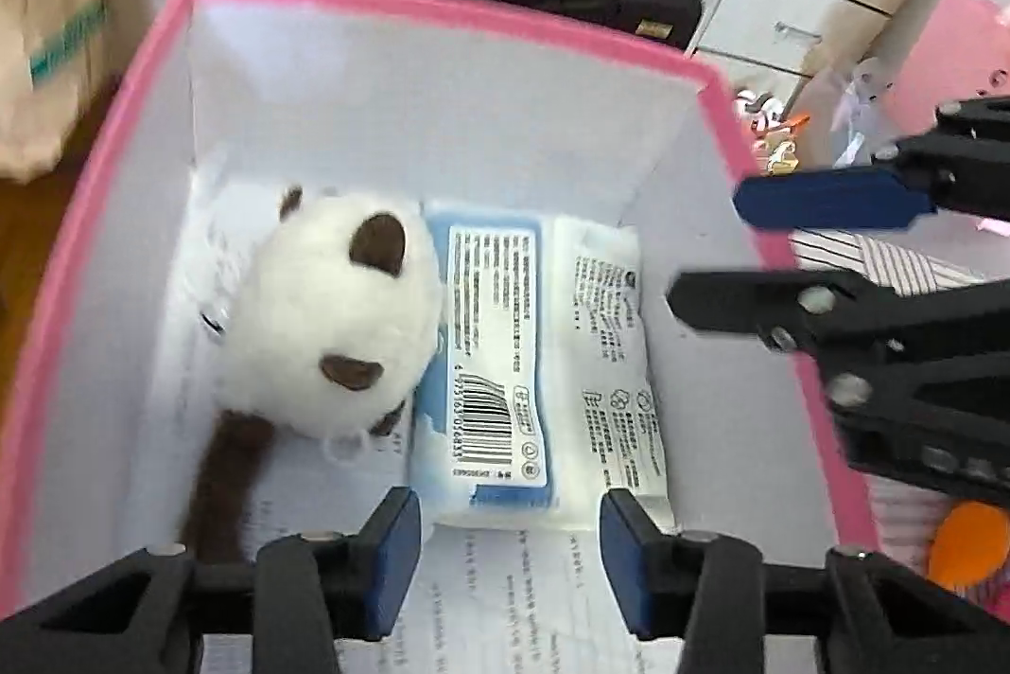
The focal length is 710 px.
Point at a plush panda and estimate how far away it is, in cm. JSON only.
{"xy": [339, 301], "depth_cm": 20.3}
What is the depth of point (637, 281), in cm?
30.1
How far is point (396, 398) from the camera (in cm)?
22.2
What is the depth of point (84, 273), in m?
0.152
